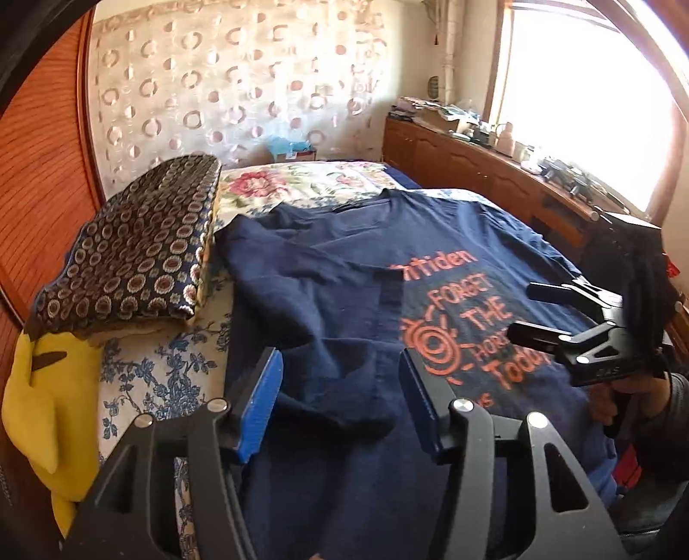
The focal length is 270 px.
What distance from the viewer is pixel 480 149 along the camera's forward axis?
51.45 inches

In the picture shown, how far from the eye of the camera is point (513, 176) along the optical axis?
44.77 inches

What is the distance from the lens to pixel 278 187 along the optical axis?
3.503ft

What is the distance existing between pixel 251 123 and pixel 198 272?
6.271 feet

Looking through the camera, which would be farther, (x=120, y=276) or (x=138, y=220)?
(x=138, y=220)

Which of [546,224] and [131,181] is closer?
[546,224]

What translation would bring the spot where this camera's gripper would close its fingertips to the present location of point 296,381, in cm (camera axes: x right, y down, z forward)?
(-2.9, 2.8, 3.4)

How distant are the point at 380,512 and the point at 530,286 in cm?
24.7

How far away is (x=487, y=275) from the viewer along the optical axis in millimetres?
291

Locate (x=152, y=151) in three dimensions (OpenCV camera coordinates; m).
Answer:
(-1.357, -0.961, 1.356)

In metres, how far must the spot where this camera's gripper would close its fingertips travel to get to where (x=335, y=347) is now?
0.057

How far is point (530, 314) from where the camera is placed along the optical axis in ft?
0.808

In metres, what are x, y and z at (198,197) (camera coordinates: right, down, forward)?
(-0.143, -0.088, 0.227)

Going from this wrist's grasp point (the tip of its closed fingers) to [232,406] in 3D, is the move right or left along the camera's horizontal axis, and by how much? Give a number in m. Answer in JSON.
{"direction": "left", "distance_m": 0.034}

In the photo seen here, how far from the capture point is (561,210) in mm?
933

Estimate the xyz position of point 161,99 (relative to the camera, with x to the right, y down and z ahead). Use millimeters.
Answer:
(-1225, -1264, 1141)

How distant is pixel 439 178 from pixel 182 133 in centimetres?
185.8

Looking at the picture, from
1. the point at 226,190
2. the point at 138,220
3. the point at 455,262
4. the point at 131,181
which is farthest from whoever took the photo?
the point at 131,181

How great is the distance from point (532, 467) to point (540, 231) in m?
1.476

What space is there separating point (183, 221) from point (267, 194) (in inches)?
35.06

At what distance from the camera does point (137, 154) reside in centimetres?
130.2

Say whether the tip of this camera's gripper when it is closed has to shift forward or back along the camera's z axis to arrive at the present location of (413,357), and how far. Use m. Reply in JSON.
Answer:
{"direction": "back", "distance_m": 0.031}

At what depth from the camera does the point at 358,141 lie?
2.002m

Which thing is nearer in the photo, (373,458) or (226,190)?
(373,458)

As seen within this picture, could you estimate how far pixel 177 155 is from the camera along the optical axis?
1.480 meters

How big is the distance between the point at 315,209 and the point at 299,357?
0.254 metres

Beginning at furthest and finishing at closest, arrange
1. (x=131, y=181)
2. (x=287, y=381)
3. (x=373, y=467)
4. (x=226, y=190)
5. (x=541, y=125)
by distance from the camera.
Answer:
(x=131, y=181)
(x=541, y=125)
(x=226, y=190)
(x=287, y=381)
(x=373, y=467)
